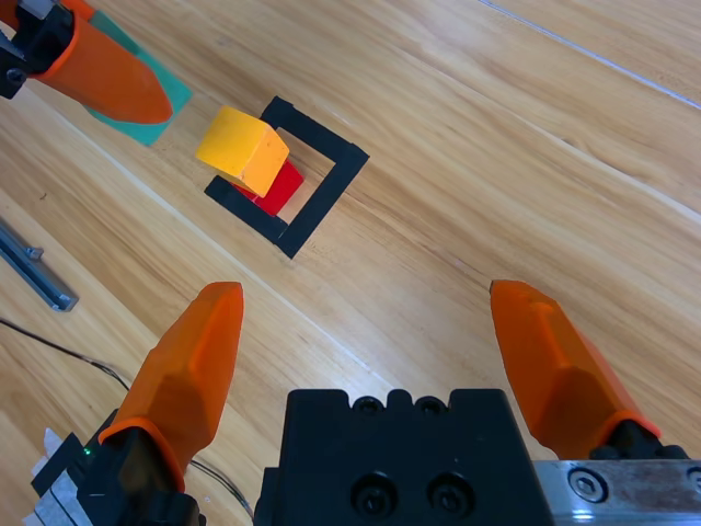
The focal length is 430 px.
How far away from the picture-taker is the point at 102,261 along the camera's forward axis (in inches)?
14.84

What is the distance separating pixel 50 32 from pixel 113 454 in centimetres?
15.6

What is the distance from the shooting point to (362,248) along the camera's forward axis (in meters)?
0.33

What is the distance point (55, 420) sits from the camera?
36.2 centimetres

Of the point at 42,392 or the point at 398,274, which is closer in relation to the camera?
the point at 398,274

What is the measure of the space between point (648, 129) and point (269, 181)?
26.9 cm

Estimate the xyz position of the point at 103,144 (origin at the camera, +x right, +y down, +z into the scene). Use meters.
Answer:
(-0.230, -0.119, 0.396)

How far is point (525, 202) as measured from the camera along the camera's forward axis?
310mm

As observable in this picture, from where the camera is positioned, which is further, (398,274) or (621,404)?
(398,274)

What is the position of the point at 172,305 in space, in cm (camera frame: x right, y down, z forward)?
(-14.8, 2.7, 35.6)

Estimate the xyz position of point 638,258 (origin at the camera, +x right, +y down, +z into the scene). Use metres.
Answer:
(0.196, -0.010, 0.289)

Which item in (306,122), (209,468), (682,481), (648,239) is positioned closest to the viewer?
(682,481)

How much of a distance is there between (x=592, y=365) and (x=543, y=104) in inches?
10.92

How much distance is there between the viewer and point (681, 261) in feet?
0.93

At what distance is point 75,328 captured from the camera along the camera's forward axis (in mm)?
372

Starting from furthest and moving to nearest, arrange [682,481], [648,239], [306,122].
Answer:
1. [306,122]
2. [648,239]
3. [682,481]

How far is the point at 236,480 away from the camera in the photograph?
32.3 centimetres

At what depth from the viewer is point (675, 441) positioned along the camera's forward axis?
0.27 metres

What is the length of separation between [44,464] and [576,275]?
449 millimetres

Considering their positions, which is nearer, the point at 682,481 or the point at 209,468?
the point at 682,481

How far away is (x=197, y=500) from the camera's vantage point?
326 millimetres

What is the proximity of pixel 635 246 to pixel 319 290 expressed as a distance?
0.23 metres

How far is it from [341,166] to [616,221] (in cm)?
20.4
